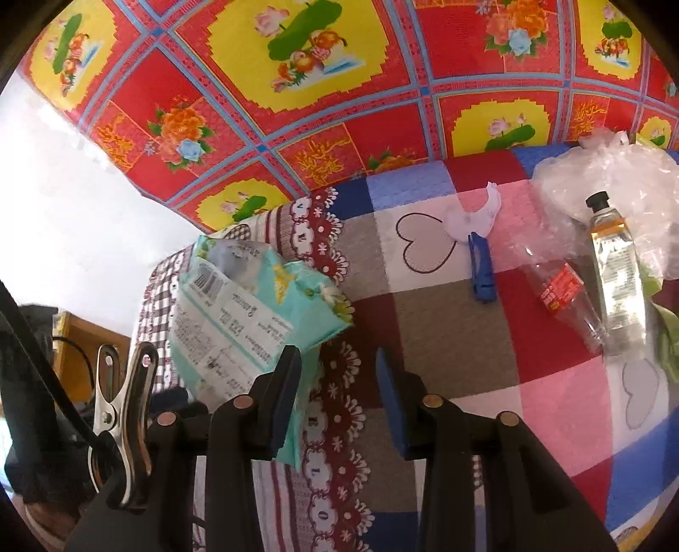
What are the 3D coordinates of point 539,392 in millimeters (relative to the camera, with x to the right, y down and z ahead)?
(127, 68, 120)

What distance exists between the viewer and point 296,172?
0.239 m

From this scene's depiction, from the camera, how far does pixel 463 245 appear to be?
0.180 meters

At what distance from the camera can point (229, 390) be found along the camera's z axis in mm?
176

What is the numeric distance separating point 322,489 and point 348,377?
0.296 ft

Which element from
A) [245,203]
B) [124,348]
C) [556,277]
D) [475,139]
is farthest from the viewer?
[124,348]

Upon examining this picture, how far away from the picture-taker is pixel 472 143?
0.660 ft

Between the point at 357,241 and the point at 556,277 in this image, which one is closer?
the point at 556,277

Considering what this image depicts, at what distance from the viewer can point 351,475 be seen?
5.72 inches

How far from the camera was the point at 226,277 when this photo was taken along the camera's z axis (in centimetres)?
21.6

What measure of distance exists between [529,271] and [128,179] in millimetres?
384

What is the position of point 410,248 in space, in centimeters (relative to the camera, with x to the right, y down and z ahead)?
(5.4, -2.8, 19.6)

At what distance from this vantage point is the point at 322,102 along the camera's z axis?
169mm

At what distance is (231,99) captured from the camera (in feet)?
0.503

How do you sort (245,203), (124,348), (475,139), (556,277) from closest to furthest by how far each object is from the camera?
(556,277)
(475,139)
(245,203)
(124,348)

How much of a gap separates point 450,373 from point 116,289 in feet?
2.276

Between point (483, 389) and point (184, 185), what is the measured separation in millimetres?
318

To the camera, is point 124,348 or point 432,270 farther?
point 124,348

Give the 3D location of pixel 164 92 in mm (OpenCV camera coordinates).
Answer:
(-138, -150, 126)

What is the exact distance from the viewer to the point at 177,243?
329 mm

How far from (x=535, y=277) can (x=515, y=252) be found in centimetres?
2.4

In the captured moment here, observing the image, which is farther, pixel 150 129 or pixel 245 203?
pixel 245 203

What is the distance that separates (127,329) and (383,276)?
1.123 meters
